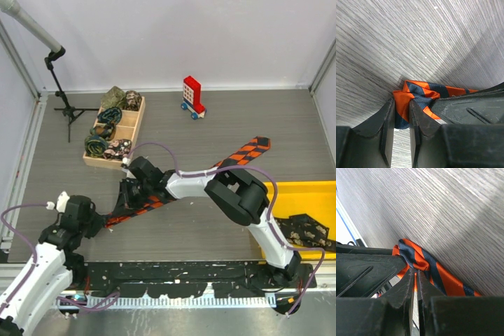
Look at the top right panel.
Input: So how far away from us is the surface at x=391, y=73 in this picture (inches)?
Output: around 5.4 in
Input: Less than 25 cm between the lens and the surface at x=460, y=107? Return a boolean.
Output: true
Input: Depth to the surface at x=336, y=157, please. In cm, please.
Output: around 2.8 cm
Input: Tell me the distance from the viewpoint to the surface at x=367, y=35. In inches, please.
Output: around 4.4 in
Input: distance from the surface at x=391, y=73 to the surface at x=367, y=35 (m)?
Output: around 0.039 m
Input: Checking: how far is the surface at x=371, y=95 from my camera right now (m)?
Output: around 0.132 m
